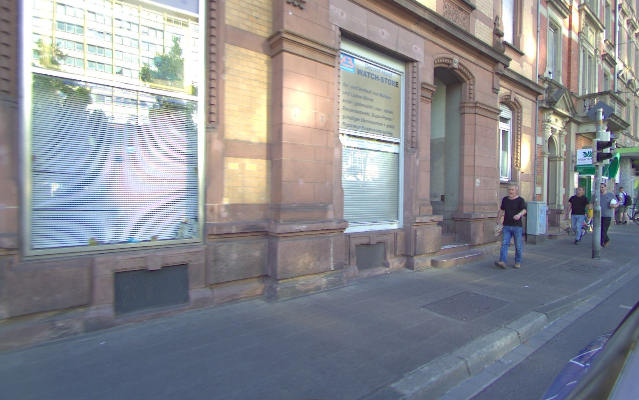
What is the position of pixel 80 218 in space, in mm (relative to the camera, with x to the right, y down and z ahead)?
(-2615, 242, 3681)

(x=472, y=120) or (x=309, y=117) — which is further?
(x=472, y=120)

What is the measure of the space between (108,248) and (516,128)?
11.0 meters

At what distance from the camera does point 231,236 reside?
14.5 feet

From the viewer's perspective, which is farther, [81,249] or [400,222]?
[400,222]

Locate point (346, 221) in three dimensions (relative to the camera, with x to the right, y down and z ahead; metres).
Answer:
(0.54, 0.43, 5.71)

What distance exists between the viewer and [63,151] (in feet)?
11.6

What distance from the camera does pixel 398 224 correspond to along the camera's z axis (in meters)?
6.47

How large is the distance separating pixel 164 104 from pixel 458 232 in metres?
6.72

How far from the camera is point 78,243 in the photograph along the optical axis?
3.64 metres

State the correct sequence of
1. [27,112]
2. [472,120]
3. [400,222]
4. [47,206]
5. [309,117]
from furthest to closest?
[472,120] → [400,222] → [309,117] → [47,206] → [27,112]

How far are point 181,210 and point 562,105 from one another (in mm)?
12871

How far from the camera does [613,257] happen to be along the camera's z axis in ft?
27.3

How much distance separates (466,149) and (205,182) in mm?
6206

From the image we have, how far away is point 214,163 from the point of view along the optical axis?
426 centimetres

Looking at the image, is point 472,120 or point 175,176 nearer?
point 175,176

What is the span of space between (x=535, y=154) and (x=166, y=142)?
1114cm

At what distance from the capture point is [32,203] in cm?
322

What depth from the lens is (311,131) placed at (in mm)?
4801

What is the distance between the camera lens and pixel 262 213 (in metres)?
4.71

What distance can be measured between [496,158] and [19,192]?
32.0ft

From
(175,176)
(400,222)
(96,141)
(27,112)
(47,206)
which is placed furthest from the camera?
(400,222)

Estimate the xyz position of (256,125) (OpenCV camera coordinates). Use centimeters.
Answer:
(-82, -95, 461)
